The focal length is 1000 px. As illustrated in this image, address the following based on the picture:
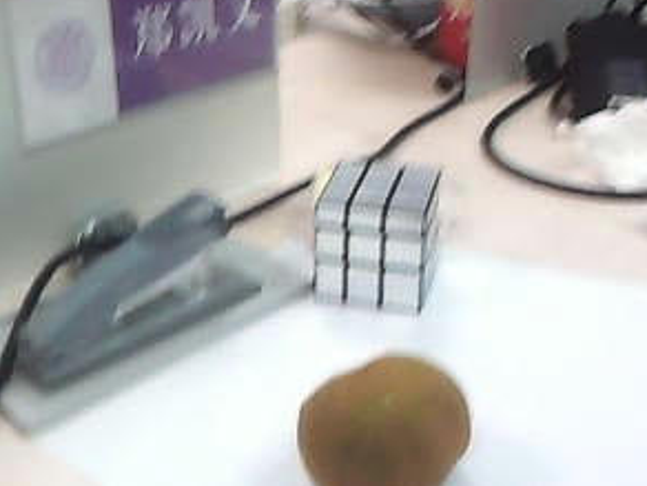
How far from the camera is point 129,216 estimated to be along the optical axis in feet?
1.89

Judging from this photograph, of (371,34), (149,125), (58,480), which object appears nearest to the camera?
(58,480)

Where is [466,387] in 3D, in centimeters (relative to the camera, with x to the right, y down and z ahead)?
(6.6, 6.7, 47.9)

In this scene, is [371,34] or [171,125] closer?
[171,125]

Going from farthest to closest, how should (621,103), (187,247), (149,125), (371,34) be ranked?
1. (371,34)
2. (621,103)
3. (149,125)
4. (187,247)

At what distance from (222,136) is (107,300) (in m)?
0.17

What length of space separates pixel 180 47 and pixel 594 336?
26.7cm

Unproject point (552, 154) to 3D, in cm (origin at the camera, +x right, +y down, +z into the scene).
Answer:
(15.7, -6.1, 70.9)

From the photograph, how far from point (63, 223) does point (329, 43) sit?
44.4 cm

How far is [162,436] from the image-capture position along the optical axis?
1.464ft

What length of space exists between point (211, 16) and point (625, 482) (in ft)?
1.06

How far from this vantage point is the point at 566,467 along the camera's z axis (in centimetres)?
43.4

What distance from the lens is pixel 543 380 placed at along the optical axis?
485 mm

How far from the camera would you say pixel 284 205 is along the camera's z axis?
25.03 inches

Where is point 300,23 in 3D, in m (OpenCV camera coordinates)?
(-0.022, -0.211, 0.960)

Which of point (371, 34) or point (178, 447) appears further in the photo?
point (371, 34)

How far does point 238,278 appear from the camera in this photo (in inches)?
21.48

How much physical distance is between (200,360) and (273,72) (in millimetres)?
207

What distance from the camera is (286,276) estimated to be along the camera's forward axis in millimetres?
557

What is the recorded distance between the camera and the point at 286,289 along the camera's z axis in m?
0.55

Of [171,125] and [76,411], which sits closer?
[76,411]

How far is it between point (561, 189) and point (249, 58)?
217mm

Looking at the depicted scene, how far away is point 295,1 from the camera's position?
953mm
